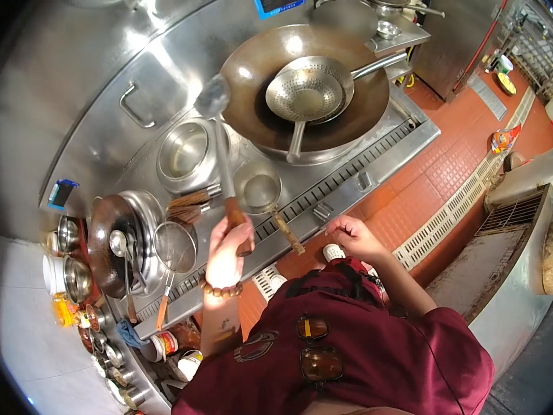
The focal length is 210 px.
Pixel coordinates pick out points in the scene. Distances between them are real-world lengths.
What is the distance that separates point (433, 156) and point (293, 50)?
55.36 inches

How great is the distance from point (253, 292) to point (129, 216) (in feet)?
3.29

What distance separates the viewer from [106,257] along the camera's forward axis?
0.84 m

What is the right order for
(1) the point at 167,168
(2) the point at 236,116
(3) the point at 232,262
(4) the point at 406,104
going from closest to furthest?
(3) the point at 232,262 < (2) the point at 236,116 < (4) the point at 406,104 < (1) the point at 167,168

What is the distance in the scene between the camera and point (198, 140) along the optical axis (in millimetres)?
907

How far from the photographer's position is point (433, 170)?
4.346 ft

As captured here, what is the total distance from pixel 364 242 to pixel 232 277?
257 millimetres

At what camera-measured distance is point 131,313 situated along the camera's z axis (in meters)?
0.56

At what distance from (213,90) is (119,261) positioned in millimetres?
938

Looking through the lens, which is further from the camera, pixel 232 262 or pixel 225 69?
pixel 225 69

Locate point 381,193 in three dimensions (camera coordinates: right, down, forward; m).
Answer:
(0.735, -0.098, 1.360)

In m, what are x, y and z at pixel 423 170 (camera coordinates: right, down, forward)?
(1.136, -0.286, 1.350)

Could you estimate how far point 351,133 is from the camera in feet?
1.86

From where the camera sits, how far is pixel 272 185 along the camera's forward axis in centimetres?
76.2

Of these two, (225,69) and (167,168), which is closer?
(225,69)

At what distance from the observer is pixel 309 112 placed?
2.401ft

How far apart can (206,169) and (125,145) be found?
61.9 cm

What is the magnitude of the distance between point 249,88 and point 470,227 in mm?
1872

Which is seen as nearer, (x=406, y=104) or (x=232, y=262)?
(x=232, y=262)

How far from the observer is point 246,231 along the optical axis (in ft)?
1.04

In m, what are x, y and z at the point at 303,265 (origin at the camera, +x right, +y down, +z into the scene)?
(0.186, 0.403, 1.431)

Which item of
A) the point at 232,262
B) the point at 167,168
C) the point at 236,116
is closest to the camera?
the point at 232,262

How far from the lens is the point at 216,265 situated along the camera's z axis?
1.030 ft
